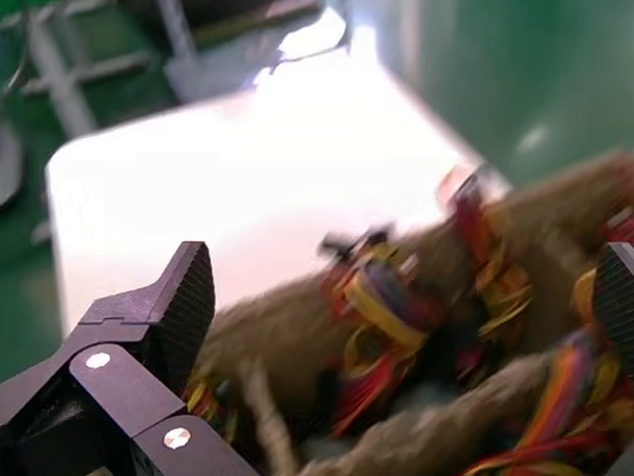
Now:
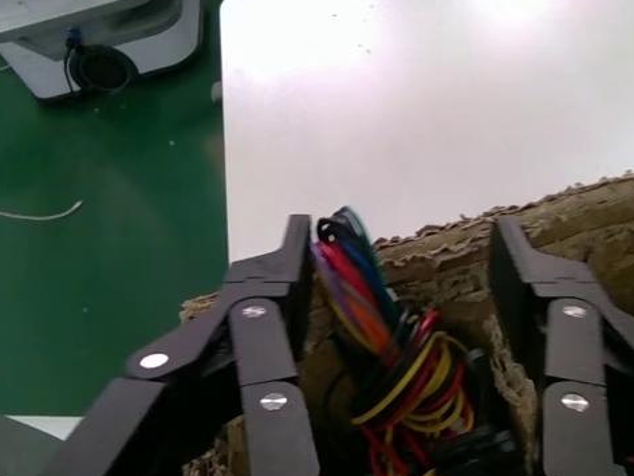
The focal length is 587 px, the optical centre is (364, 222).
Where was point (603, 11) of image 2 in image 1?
[363, 157]
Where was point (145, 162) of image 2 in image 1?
out of view
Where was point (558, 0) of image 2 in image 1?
[331, 150]
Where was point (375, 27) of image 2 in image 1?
[190, 175]
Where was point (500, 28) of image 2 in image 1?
[289, 173]
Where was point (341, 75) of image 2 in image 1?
[162, 216]
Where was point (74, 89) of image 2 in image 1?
out of view
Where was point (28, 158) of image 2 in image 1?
out of view
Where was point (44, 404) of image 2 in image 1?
out of view
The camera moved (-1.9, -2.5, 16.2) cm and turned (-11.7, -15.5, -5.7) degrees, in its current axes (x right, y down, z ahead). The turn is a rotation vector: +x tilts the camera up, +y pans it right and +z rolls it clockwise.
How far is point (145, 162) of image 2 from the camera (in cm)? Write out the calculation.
Match in image 1: out of view, so can't triangulate
Estimated depth ≈ 177.4 cm
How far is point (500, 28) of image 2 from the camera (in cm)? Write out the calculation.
Match in image 1: (289, 173)
Lens distortion: small
With the camera's turn undone = (289, 173) rotated by (11.7, 15.5, 5.7) degrees = (461, 48)
Disparity in x = 461 - 500 = -39 px
Pixels from centre = 461 - 364 = 97 px
Depth = (focal length · move right - pixels from centre · move ahead) / disparity = (587 · (-1.9) - 97 · 16.2) / (-39) = (-1115.3 - 1571.4) / (-39) = -2686.7 / (-39) = 68.9 cm
